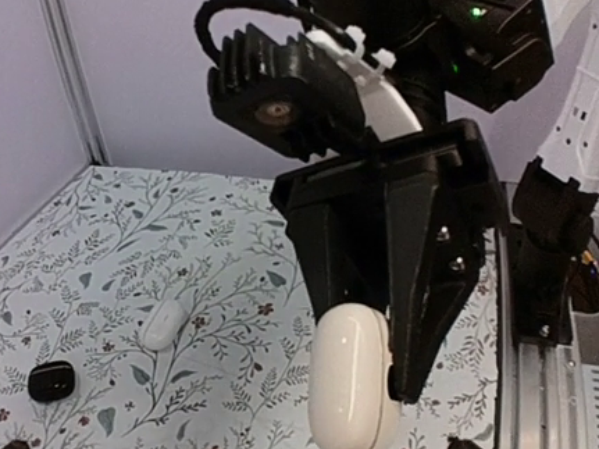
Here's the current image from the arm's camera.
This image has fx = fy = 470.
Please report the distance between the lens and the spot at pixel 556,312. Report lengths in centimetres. It's 47.3 centimetres away.
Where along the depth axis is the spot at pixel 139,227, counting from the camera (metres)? The camera is 0.658 metres from the spot at pixel 139,227.
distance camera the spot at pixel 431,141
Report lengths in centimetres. Looks like 18.8 centimetres.
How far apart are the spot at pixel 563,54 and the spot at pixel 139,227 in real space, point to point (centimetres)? I'd say 65.4 centimetres.
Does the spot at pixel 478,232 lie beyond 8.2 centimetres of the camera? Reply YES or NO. YES
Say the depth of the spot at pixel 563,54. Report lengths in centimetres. Looks like 56.7 centimetres.
